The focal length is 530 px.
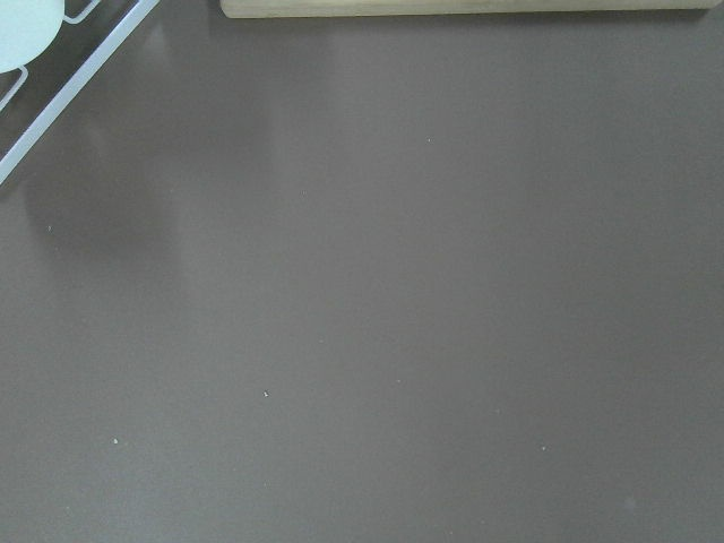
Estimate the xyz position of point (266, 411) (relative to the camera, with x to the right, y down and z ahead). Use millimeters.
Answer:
(-66, 94, 362)

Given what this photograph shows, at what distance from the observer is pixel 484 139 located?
35.6cm

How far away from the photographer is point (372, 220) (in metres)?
0.358

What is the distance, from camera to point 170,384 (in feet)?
1.186

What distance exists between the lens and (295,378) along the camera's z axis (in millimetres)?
361

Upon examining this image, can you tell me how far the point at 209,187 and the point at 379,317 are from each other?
0.477 ft

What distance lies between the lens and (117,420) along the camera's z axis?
0.362m

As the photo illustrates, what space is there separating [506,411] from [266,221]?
21.0 cm

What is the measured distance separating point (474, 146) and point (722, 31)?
0.608 ft

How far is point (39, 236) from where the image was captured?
0.358 m

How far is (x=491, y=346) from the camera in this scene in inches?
14.19

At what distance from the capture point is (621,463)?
36.3 centimetres

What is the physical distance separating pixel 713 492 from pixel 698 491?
1.1 cm

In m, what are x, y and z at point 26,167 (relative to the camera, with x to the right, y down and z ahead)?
(-0.229, -0.073, 0.357)

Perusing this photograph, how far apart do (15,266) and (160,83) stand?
16.0cm

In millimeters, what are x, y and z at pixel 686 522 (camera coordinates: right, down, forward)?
(226, 173, 365)

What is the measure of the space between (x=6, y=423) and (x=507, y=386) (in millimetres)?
347

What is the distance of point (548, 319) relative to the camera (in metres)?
0.360
